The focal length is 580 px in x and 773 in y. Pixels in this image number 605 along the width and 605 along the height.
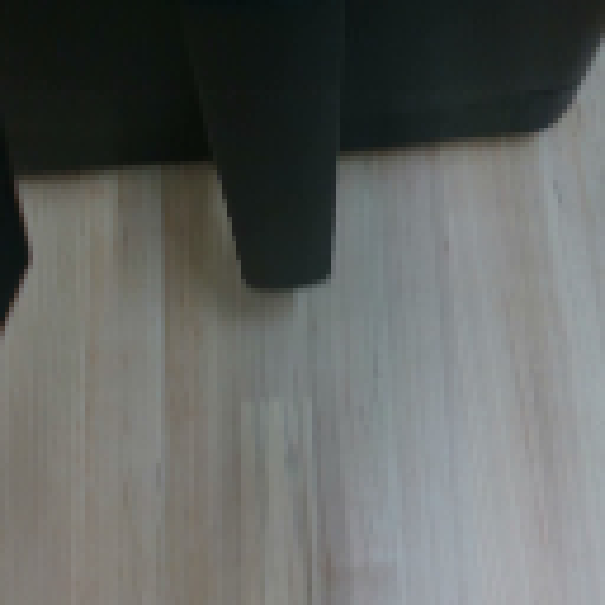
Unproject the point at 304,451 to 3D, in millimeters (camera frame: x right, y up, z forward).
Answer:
(1, -47, 243)

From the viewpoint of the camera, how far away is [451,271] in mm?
258

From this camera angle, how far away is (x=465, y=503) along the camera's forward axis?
0.239 m

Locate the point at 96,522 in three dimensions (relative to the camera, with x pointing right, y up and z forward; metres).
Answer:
(-0.083, -0.067, 0.238)

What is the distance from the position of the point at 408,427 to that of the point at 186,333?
100 mm

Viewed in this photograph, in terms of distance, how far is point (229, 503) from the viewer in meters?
0.239

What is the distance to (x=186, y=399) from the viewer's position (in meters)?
0.247

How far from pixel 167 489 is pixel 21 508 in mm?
59

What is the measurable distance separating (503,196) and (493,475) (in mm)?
93

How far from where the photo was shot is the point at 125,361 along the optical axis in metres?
0.251

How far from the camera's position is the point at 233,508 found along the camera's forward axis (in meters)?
0.239

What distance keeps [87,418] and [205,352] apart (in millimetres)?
53

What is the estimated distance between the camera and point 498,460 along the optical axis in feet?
0.796

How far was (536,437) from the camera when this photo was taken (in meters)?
0.245

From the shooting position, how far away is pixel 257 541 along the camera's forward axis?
0.774ft

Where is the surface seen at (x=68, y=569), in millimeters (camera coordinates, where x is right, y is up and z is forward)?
(-93, -80, 235)

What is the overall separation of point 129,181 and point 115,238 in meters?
0.021

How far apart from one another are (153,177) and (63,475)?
0.339ft
